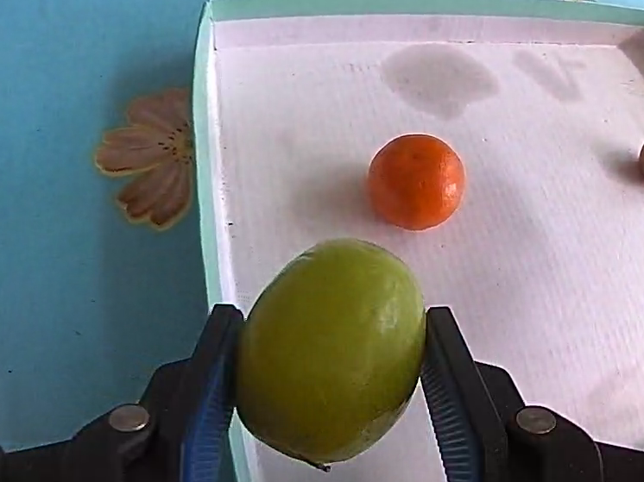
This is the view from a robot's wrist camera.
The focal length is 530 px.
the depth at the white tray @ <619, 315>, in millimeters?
I'd say 194 mm.
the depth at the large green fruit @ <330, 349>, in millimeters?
I'd say 92 mm.
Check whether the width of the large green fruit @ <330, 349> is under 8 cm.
Yes
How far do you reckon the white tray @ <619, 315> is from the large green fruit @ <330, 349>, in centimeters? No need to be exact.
About 16 cm apart.
